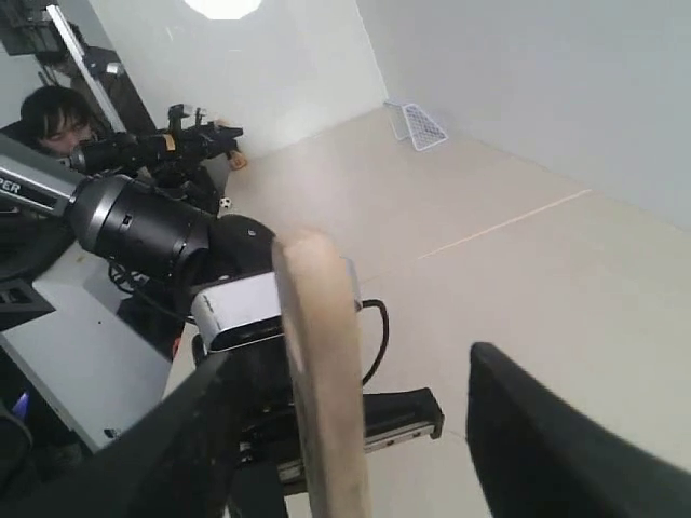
From where the camera is, is pixel (309, 66) the more distant one compared to pixel (258, 357)?
=> yes
the depth at pixel (563, 87) in cm? No need to be exact. Spell it out.
=> seventy-seven centimetres
Is pixel (62, 424) more remote from the camera than pixel (68, 205)?
=> yes
Which is the more distant of pixel (260, 111) and pixel (340, 493)?
=> pixel (260, 111)
What is the true 3D distance from pixel (340, 493) to pixel (62, 424) in cm? No need to be exact. Spell it out.
=> one hundred fifty-five centimetres
Based on this photo, what's the distance between pixel (260, 111) and pixel (258, 357) in cm? No need to be exact. Spell it out.
=> one hundred seventy-two centimetres
